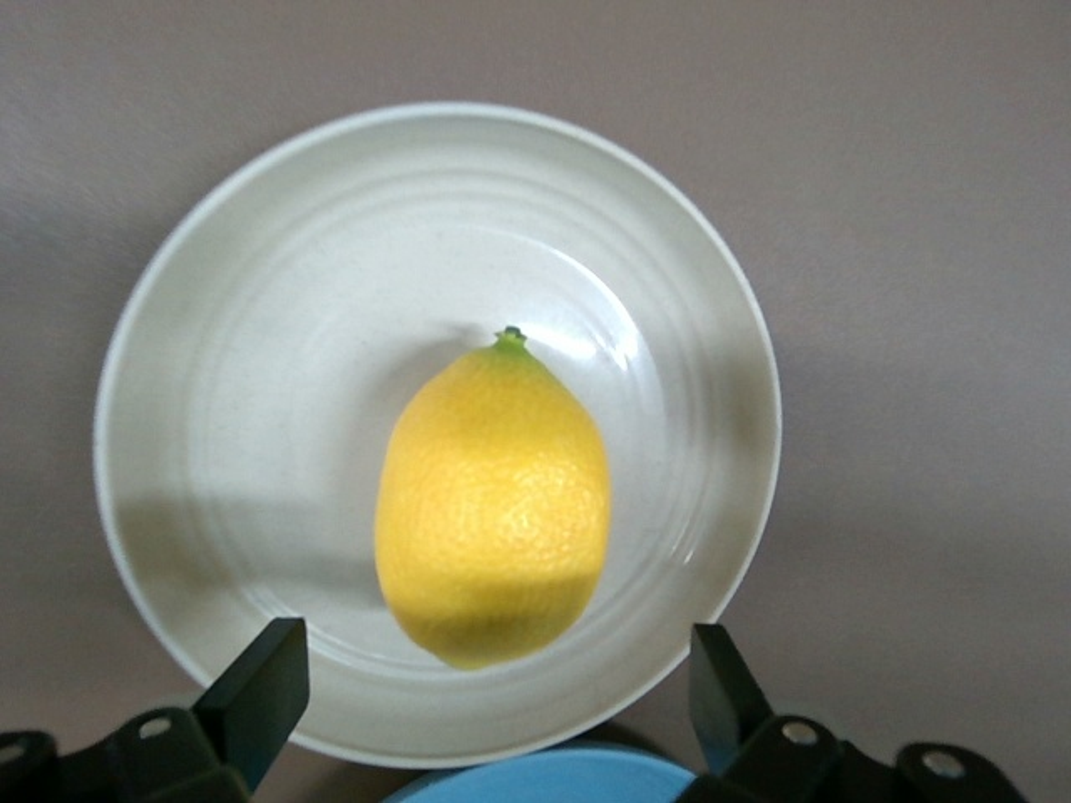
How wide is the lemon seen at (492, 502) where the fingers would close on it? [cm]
7.0 cm

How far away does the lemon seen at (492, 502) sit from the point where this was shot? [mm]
155 mm

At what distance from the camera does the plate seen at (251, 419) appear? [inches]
7.4 in

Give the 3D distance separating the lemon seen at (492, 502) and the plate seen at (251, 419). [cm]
8.2 cm

